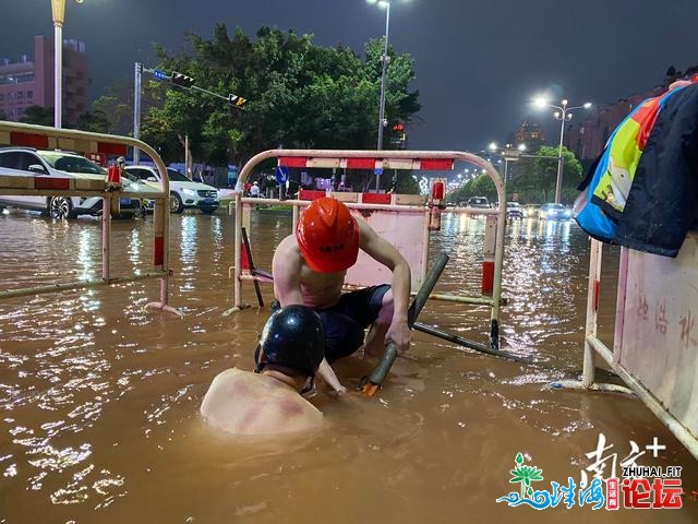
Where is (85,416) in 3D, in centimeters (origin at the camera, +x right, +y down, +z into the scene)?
(-134, 79, 294)

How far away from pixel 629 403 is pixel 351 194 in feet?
8.89

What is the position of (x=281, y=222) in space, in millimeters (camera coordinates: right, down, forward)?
(-2223, -1319, 19094)

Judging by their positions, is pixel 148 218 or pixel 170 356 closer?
pixel 170 356

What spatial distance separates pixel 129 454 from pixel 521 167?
77.2 m

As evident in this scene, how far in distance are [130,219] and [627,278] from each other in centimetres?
1556

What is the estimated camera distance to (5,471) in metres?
2.36

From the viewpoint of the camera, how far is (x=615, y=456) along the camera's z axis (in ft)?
8.71

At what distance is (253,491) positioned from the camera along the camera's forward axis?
2.23 m

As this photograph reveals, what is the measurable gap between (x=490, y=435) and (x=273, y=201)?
3008mm

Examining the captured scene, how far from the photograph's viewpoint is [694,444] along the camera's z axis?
1.98 metres

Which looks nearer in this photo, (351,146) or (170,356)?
(170,356)

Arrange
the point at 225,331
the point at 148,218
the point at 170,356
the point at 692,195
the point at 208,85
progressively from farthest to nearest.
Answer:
the point at 208,85 > the point at 148,218 > the point at 225,331 > the point at 170,356 > the point at 692,195

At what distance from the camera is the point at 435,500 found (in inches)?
87.0

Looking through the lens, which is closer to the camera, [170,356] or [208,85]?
[170,356]

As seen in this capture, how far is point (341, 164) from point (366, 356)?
1.85m

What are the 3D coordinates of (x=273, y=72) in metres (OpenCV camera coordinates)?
(-3.79, -9.47, 28.84)

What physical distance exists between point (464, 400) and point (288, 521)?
61.3 inches

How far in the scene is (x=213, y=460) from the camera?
8.08 ft

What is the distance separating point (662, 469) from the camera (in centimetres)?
254

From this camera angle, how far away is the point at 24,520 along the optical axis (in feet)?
6.64

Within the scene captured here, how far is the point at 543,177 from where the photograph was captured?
219 feet

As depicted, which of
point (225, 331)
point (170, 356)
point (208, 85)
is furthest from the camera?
point (208, 85)
